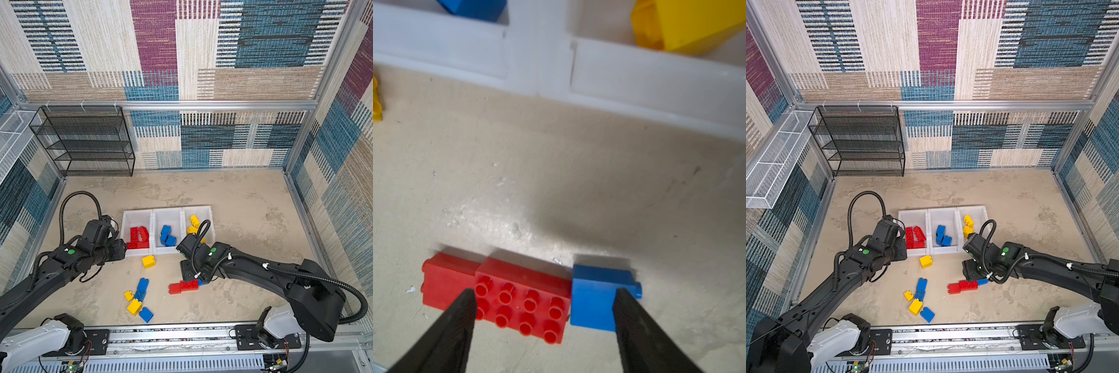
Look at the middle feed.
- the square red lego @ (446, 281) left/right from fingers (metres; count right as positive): -0.067
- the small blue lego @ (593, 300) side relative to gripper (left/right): right
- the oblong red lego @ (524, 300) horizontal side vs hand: left
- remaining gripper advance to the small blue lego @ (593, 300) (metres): 0.025
